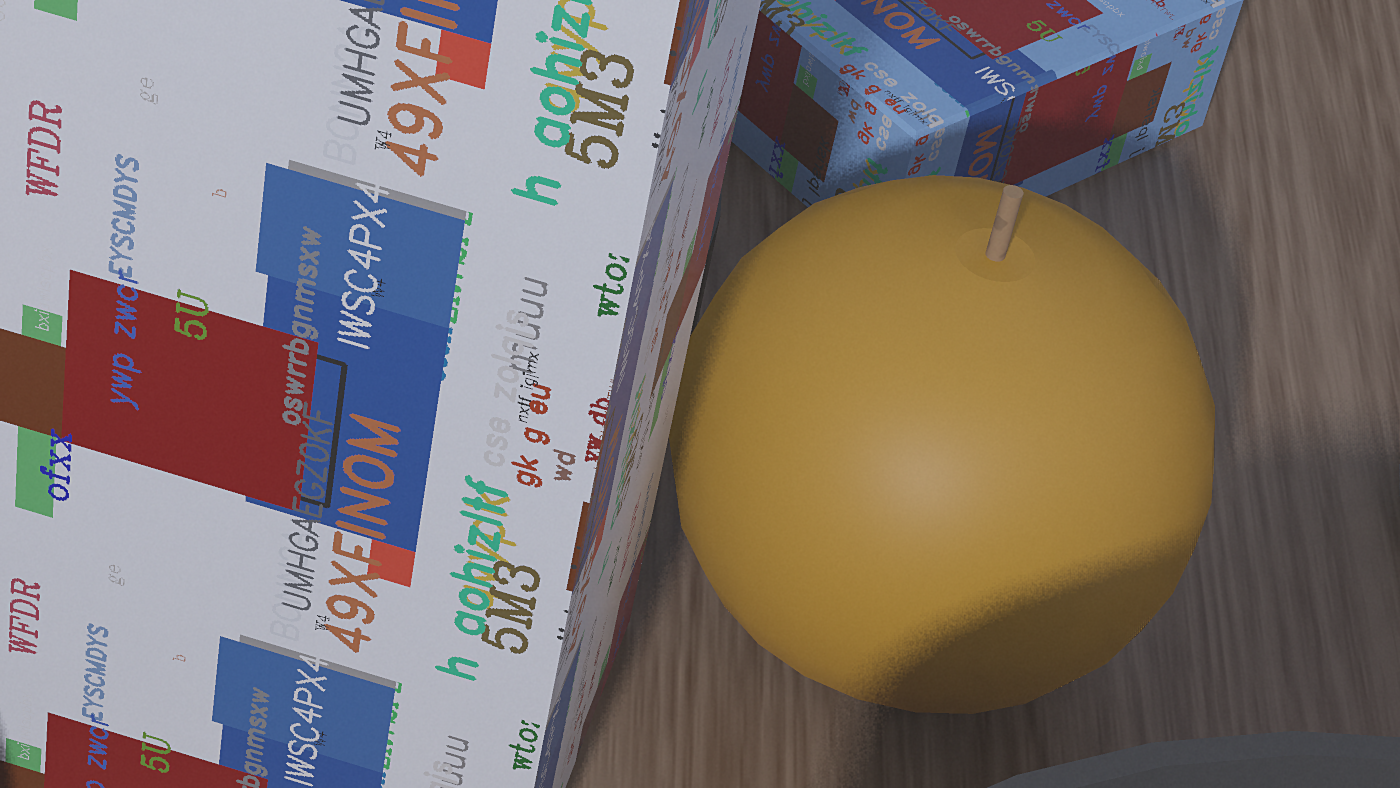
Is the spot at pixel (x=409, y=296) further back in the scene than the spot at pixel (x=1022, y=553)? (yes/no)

No.

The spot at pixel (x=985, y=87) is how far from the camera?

Roughly 51.8 cm.

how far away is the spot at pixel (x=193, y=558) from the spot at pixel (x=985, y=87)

Roughly 17.5 cm.

